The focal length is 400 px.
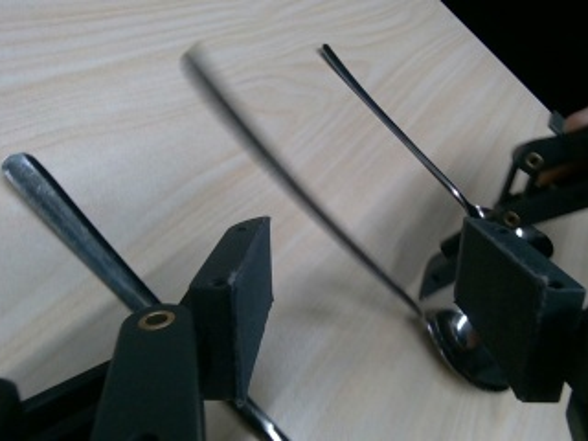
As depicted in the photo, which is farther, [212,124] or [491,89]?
[491,89]

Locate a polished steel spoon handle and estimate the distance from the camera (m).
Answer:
(70,228), 0.129 m

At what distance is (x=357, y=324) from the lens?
158 millimetres

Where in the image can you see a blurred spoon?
[324,217]

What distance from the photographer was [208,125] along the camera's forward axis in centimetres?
17.7

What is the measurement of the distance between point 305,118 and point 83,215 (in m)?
0.118

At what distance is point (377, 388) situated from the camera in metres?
0.148

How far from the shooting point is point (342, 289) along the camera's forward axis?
16.4 cm

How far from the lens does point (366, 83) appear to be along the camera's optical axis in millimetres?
255

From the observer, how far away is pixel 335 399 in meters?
0.139

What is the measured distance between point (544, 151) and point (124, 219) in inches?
5.72

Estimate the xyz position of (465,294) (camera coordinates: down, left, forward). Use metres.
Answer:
(0.018, -0.042, 0.095)

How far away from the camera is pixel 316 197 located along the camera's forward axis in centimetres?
18.4

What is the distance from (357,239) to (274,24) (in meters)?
0.145

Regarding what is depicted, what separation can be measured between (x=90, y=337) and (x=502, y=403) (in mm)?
167

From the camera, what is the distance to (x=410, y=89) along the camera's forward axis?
279 mm

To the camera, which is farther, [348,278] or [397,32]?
[397,32]

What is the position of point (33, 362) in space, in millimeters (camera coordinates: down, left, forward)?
(37, 67, 109)

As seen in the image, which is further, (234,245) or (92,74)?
(92,74)
